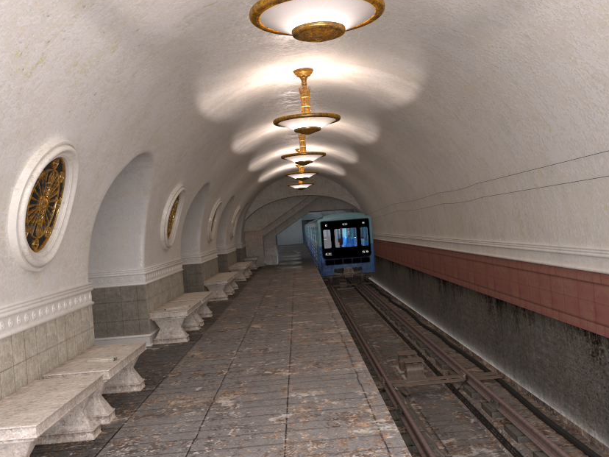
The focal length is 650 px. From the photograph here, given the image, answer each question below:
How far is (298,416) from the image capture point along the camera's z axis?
5846 millimetres

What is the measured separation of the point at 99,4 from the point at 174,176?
6417mm

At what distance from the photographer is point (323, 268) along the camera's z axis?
25.6 m

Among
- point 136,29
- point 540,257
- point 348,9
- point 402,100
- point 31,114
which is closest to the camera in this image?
point 348,9

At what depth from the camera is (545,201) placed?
7.94m

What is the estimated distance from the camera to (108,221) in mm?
10235

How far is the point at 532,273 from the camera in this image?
8795mm

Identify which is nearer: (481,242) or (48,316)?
(48,316)

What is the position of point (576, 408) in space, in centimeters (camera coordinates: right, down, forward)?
(333, 221, 791)

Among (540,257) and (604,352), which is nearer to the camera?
(604,352)

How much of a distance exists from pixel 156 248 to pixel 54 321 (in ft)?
15.8

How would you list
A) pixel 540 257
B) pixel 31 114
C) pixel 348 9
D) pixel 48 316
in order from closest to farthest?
1. pixel 348 9
2. pixel 31 114
3. pixel 48 316
4. pixel 540 257

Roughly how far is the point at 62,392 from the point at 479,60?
17.4 ft

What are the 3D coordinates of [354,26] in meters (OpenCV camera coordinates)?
(0.38, -1.54, 4.96)

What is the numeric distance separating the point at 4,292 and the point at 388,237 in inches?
699

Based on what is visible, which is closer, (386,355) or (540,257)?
(540,257)

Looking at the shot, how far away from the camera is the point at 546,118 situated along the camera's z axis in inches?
270

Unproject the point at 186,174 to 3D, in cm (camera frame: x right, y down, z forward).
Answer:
(-217, -99, 1205)

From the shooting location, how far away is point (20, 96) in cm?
484

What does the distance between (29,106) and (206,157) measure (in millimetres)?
7649

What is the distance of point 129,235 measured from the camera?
33.8 feet

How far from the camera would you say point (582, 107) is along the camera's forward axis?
606 cm

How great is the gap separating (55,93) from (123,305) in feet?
18.2
